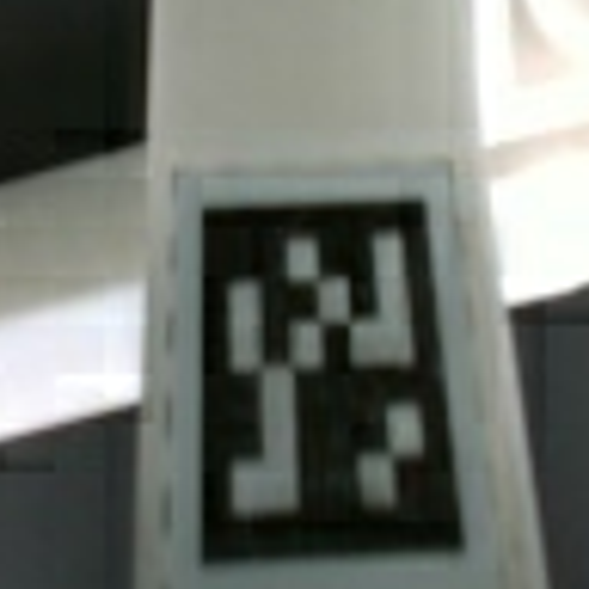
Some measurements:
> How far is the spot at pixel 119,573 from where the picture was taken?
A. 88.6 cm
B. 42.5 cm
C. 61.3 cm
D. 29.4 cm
D.
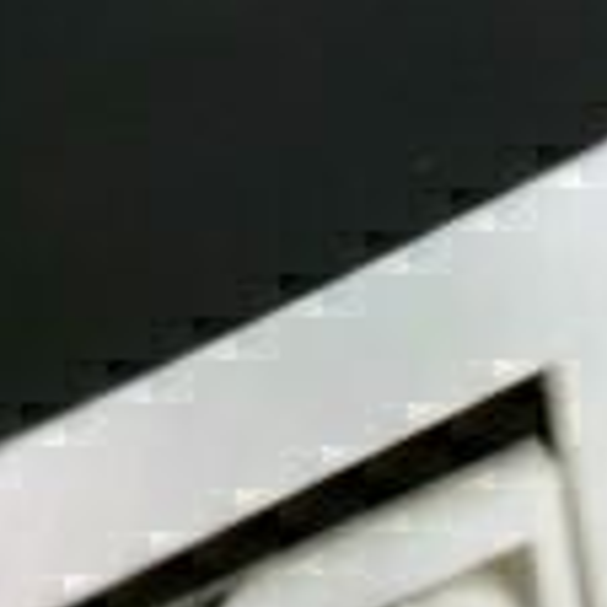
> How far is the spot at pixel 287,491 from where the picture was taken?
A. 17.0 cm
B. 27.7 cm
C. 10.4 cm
A.
